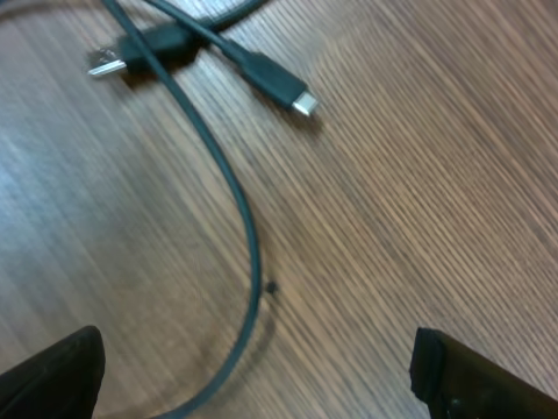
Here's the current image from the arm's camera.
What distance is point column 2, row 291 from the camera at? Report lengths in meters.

Roughly 0.152 meters.

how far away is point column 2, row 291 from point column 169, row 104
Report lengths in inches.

Roughly 4.1 inches.

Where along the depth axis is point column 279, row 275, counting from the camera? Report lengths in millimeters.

Roughly 148 millimeters.

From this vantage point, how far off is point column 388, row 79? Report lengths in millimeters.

Roughly 147 millimeters.

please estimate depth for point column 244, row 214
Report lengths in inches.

Roughly 5.7 inches.

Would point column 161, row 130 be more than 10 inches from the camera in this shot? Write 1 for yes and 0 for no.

0

